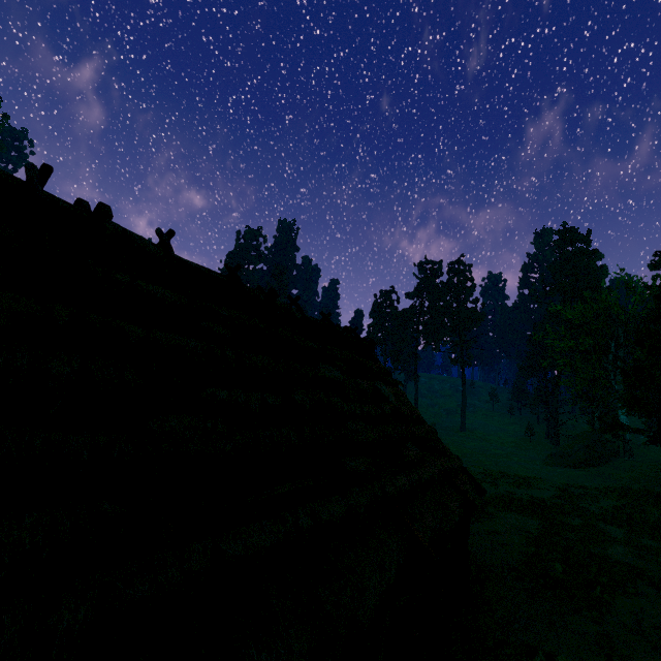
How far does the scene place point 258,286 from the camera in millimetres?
8609

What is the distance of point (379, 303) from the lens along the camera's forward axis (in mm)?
76562

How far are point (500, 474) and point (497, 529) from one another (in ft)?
65.4

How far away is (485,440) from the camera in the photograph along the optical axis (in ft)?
197

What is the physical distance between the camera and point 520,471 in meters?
35.2

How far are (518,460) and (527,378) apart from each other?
34041mm

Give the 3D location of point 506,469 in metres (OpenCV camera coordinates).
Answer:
(18.93, 14.93, 35.53)

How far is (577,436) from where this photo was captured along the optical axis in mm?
43188

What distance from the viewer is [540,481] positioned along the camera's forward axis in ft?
98.9

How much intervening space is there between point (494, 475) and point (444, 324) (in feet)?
139

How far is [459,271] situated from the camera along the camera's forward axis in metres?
71.4

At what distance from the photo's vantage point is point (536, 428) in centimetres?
7256

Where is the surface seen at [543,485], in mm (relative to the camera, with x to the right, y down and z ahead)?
(17877, 13029, 27703)

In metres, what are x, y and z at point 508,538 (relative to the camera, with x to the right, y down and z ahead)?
(6.97, 8.14, 12.93)

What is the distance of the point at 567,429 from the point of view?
71562mm

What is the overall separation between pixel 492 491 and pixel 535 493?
158 inches
